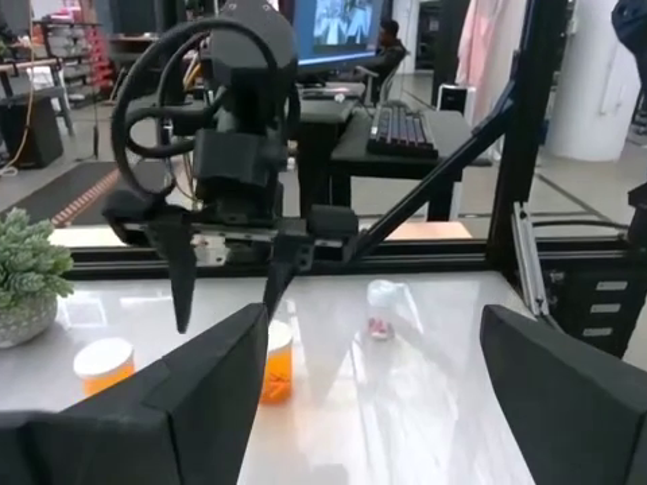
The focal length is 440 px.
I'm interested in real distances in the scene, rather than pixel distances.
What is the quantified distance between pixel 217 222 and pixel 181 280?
0.06m

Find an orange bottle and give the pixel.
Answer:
(276, 363)

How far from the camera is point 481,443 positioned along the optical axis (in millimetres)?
380

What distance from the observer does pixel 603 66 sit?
11.517 feet

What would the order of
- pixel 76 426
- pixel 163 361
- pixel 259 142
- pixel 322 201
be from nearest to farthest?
pixel 76 426
pixel 163 361
pixel 259 142
pixel 322 201

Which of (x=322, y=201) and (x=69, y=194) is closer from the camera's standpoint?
(x=322, y=201)

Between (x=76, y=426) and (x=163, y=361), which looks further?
(x=163, y=361)

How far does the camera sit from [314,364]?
1.544 ft

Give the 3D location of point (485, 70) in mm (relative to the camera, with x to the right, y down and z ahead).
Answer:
(1318, -1393, 3499)

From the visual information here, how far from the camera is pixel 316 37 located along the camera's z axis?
944mm

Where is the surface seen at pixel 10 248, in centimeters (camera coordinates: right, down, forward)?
(-31.8, 0.6, 45.0)

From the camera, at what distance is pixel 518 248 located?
578 millimetres

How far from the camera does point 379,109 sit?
1246mm

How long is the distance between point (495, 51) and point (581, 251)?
10.877 feet

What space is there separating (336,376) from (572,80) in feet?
13.71

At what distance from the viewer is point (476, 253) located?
650 mm

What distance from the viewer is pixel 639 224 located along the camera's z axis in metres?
0.63

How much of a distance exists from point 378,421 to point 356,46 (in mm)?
1075
